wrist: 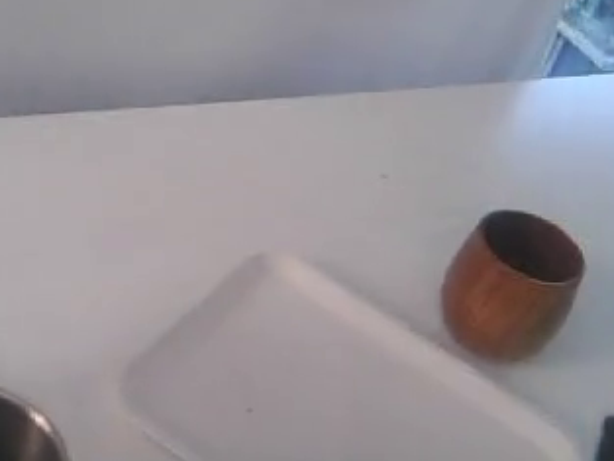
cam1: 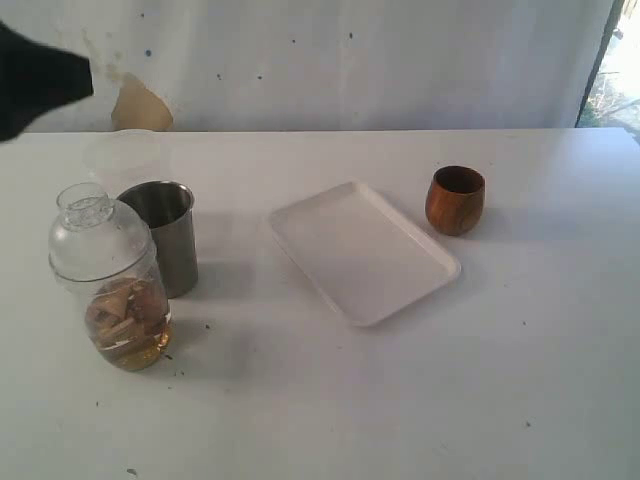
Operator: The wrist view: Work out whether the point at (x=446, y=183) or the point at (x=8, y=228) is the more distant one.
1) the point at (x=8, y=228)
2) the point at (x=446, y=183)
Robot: 2
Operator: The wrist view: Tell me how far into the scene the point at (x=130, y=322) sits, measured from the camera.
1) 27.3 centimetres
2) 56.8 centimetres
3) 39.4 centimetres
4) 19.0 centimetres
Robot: 2
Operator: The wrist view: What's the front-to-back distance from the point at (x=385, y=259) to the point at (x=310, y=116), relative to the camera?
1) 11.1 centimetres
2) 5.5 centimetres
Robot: 1
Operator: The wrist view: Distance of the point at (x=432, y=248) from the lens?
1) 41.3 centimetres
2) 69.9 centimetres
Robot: 2
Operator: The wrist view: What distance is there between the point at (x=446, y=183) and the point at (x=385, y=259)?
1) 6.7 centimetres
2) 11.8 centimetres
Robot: 2
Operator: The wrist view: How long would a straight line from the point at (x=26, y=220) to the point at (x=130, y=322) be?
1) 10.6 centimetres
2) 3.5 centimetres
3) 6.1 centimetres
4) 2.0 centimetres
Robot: 1
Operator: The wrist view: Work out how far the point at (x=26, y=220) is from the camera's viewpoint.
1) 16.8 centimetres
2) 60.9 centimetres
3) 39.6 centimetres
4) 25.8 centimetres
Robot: 2
